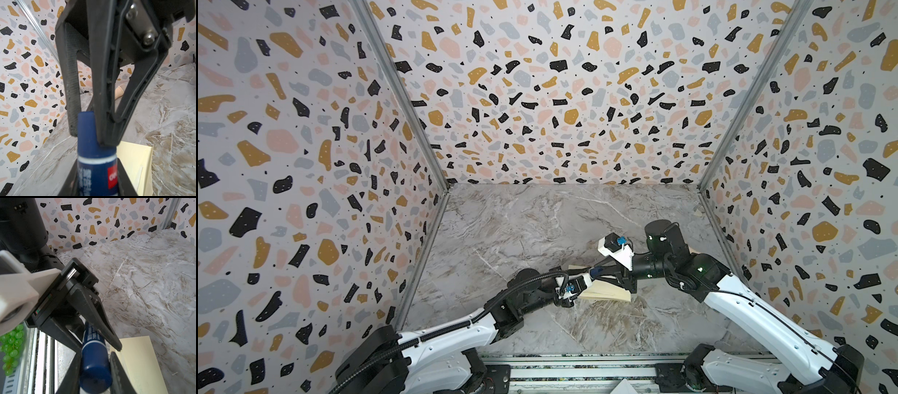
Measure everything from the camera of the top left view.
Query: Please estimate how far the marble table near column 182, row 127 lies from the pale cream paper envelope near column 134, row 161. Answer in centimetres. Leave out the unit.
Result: 16.0
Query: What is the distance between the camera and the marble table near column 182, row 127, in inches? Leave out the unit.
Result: 11.7
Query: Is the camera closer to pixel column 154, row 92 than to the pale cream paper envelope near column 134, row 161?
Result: No.
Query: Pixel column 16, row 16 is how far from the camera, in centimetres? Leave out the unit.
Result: 63.5
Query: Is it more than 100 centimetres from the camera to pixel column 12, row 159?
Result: No.
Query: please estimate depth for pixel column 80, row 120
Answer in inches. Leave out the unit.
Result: 2.6
